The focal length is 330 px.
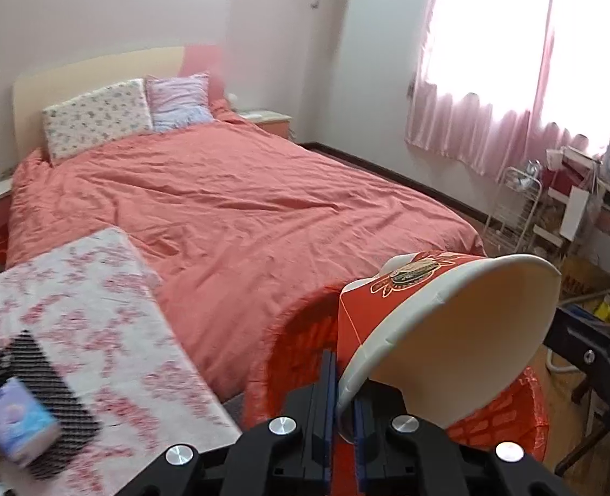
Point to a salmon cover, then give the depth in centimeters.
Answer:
(236, 206), 107.9 centimeters

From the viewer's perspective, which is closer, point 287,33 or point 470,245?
point 470,245

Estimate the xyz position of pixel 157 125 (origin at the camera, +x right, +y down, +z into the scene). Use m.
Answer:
(-0.920, -0.758, 1.821)

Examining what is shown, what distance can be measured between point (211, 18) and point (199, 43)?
21.4 centimetres

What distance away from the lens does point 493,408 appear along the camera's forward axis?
0.288 m

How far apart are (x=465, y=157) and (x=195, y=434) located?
2453mm

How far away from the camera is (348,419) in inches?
3.50

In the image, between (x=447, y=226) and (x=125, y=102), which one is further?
(x=125, y=102)

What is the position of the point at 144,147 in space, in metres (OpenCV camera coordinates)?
(-0.875, -0.555, 1.607)

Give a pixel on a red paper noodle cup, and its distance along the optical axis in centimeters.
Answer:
[443, 325], 13.2 centimeters

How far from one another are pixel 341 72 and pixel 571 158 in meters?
2.123

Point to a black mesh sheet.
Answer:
(56, 405)

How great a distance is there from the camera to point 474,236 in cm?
110.5

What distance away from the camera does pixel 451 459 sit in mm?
57

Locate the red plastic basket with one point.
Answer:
[524, 422]

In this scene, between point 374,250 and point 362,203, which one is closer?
point 374,250

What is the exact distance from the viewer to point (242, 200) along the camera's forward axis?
110.8cm

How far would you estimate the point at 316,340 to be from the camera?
36.3 cm

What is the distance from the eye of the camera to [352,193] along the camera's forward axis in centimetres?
120.5

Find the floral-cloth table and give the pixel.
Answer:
[128, 335]

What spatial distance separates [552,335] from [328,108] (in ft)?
10.507

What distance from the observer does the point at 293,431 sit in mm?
72

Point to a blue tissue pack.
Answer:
(18,420)
